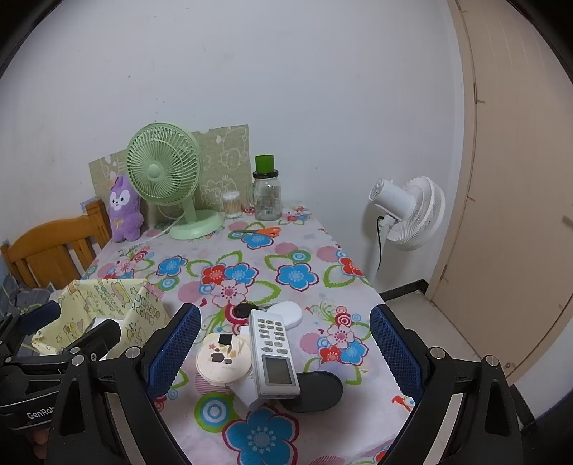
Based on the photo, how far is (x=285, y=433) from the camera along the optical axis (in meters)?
0.177

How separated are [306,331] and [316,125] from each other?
2.108ft

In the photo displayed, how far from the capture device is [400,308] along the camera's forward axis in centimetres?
120.6

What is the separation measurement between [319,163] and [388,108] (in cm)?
37.5

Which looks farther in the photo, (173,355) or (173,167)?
(173,167)

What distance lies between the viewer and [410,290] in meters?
1.283

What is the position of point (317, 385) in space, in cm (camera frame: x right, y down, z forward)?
(3.7, 16.0, 21.3)

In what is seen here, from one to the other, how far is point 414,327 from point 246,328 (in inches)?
46.58

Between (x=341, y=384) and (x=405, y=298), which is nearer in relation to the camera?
(x=341, y=384)

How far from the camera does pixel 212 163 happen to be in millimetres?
653

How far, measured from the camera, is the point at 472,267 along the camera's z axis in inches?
33.72

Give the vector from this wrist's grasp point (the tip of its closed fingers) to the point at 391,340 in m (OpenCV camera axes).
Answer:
(0.047, 0.006, -0.045)

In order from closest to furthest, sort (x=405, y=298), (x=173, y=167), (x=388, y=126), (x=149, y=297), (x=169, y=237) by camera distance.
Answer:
(x=149, y=297)
(x=173, y=167)
(x=169, y=237)
(x=388, y=126)
(x=405, y=298)

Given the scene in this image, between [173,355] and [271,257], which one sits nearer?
[173,355]

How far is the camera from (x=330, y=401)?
192 millimetres

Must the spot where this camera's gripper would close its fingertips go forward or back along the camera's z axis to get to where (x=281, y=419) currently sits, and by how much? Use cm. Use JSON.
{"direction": "forward", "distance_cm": 6.3}

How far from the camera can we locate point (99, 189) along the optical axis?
568 mm

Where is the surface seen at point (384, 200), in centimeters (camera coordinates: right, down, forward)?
(33.4, -14.9, 67.5)

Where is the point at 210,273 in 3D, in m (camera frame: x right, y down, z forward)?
(-0.153, 0.060, 0.436)

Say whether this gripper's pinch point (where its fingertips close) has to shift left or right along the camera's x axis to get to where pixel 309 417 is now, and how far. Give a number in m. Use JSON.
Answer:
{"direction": "right", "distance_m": 0.027}

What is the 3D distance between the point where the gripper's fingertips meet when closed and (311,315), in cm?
22.1

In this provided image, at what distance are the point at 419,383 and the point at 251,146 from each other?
28.37 inches

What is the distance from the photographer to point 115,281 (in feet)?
0.873

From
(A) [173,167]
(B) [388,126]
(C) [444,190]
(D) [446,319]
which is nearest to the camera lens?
(A) [173,167]

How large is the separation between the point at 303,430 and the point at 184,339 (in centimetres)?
19.7

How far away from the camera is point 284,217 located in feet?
2.164

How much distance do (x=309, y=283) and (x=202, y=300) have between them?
0.197 m
